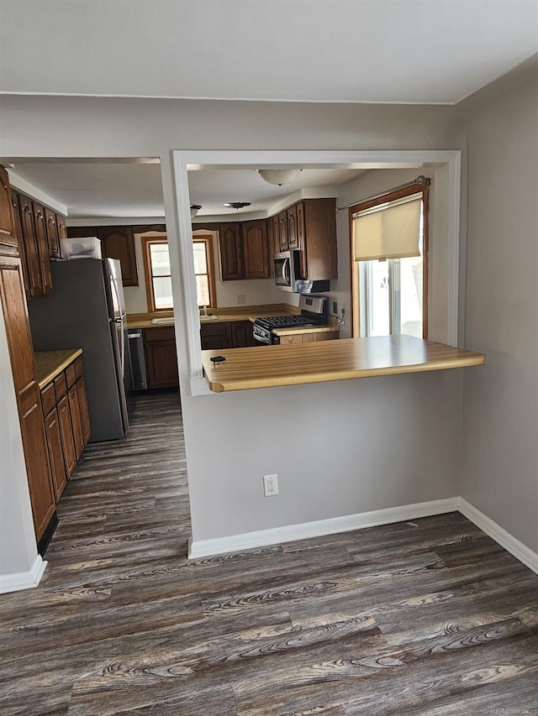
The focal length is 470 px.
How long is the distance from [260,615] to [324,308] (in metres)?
3.05

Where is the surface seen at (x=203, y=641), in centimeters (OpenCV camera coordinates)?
(-27, 116, 192)

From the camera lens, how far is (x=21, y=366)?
247cm

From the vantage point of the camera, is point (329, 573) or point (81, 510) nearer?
point (329, 573)

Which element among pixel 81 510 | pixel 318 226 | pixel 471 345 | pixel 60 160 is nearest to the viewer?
pixel 60 160

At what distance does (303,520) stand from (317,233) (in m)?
2.55

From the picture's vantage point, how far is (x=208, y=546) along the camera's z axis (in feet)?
8.21

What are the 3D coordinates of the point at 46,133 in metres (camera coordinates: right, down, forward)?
(-0.97, -0.97, 2.04)

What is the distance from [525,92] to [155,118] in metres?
1.62

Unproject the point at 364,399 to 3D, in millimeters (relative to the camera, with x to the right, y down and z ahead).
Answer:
(528, 228, 2596)

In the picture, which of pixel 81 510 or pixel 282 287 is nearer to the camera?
pixel 81 510

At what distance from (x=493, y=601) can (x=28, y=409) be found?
8.14 ft

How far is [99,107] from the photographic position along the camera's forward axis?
80.0 inches

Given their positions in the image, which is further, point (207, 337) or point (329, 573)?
point (207, 337)

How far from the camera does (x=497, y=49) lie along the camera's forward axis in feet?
5.44

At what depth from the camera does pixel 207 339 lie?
19.0ft

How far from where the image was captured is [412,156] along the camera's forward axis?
2.38 meters

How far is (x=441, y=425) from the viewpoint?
107 inches

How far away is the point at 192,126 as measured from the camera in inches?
84.9

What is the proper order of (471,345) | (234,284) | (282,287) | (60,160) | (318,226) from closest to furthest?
(60,160)
(471,345)
(318,226)
(282,287)
(234,284)

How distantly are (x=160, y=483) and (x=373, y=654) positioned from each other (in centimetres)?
199

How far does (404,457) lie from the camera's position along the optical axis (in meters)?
2.71

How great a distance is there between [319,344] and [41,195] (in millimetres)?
2811
